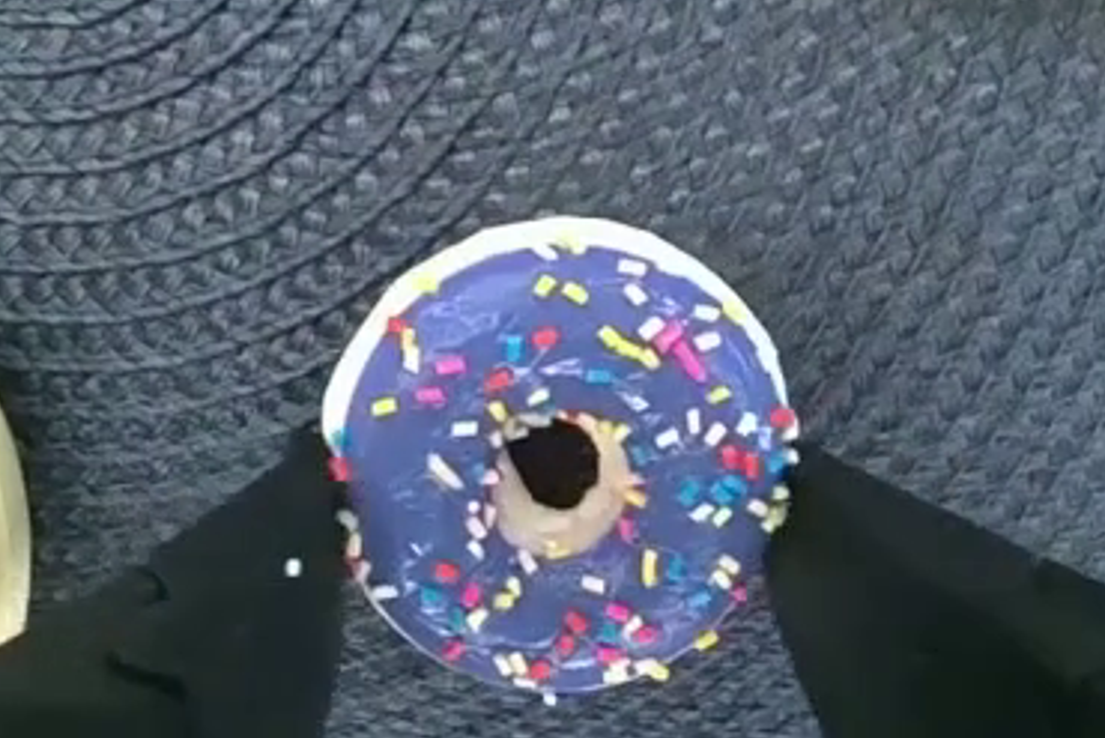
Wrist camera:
To grasp the blue-iced donut located at <551, 575>, what opening width is needed? Reply in plain English. Answer: roughly 44 millimeters
What depth does the camera see the blue-iced donut located at <551, 575> at? Reply in plain English. Answer: The blue-iced donut located at <551, 575> sits about 97 millimeters away.
